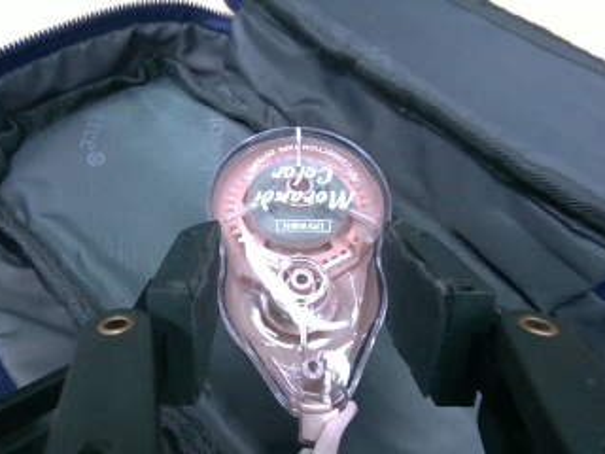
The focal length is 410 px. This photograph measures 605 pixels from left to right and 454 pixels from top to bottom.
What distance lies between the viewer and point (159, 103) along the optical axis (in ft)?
0.537

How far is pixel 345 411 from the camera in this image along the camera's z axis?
0.085 meters

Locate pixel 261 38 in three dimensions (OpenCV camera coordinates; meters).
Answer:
(-0.016, -0.071, 0.155)

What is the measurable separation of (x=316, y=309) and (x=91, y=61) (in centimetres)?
13.0

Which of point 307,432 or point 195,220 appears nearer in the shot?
point 307,432

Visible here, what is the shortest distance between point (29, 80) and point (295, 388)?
0.139 m

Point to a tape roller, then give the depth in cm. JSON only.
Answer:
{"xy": [297, 275], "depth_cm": 9.2}

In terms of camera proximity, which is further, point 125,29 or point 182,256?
point 125,29

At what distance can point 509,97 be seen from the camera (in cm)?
13.6

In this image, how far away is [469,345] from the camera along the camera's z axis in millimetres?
74

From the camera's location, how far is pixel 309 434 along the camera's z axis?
8.3cm

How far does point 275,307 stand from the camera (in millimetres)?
90

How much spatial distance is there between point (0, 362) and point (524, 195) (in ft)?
0.464

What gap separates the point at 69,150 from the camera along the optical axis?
15.0cm

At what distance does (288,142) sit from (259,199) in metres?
0.019

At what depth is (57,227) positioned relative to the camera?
13.4 centimetres

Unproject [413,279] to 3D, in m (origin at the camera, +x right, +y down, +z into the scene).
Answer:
(0.022, 0.010, 0.084)
